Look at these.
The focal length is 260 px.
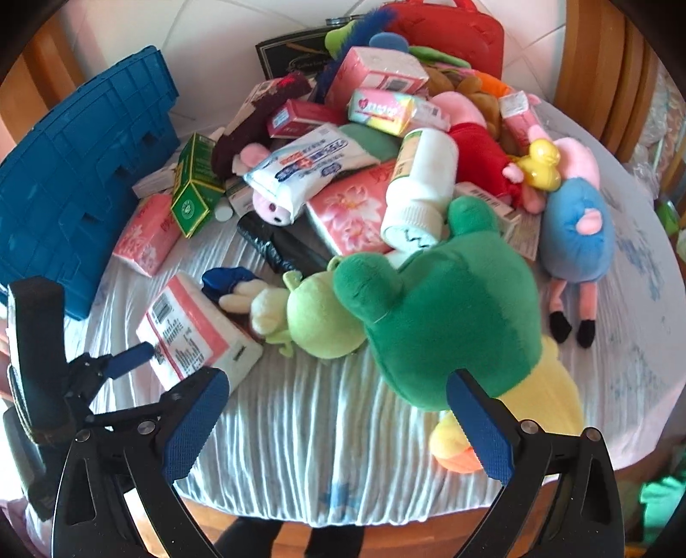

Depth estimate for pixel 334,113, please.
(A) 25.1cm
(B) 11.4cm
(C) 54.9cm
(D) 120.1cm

A

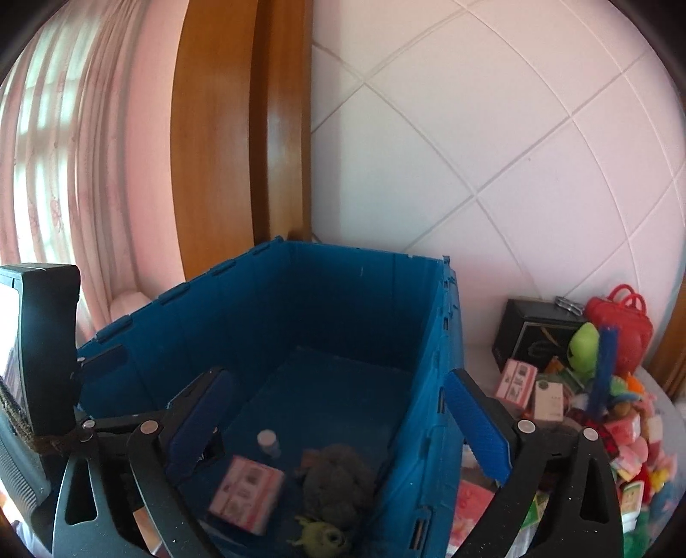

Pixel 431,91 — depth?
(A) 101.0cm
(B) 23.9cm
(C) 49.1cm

C

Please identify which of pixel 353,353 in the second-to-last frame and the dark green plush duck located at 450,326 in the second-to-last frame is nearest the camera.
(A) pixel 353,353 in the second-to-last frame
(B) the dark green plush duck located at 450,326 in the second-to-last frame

B

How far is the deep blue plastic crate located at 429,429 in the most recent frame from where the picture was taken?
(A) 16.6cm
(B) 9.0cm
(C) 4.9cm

A

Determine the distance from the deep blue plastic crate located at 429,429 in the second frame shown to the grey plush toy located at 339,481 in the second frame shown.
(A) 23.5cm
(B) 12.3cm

A

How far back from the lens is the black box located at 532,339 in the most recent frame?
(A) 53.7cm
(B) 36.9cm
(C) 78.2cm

A

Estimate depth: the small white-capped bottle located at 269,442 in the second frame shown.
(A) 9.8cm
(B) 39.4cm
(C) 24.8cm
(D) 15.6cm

B

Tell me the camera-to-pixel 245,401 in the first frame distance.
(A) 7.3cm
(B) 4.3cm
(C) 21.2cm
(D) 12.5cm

C

